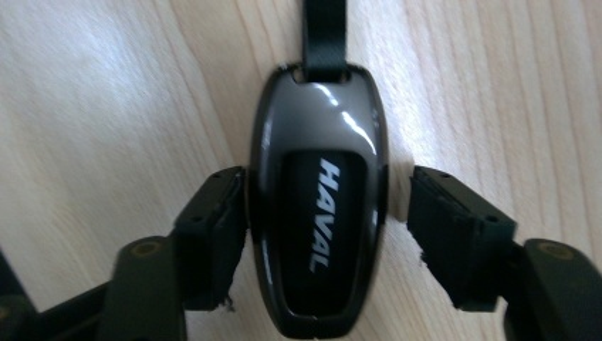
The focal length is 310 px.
**Question:** does the car key fob at <315, 235> sit further than 6 cm away from the lens
(yes/no)
**Answer:** Yes

**Question:** is the spot at <371, 120> further away than 3.4 cm from cam
(yes/no)
**Answer:** Yes

**Question:** Q: distance between the spot at <371, 120> and the car key fob at <315, 235> in centimetres? Tell me briefly.
**Answer:** I'd say 3.5 cm.

**Question:** Depth estimate for the spot at <401, 219>, please. In centimetres, please. Tell me briefly.
**Answer:** I'd estimate 11.0 cm.

**Question:** Guess how far the spot at <557, 135> is from the lens. In centimetres, please. Tell me briefly.
**Answer:** Approximately 10.4 cm.

**Question:** Along the viewing direction, how far away is the spot at <352, 49> in centimetres? Tell me briefly.
**Answer:** 9.7 cm, roughly.

**Question:** Need depth of the spot at <535, 175> from the camera. In centimetres, please. Tell me briefly.
**Answer:** The depth is 10.7 cm.

**Question:** in the picture how much farther away the spot at <399, 245> is than the spot at <317, 144>
In centimetres, please. Tell me briefly.
**Answer:** I'd say 3.2 cm.

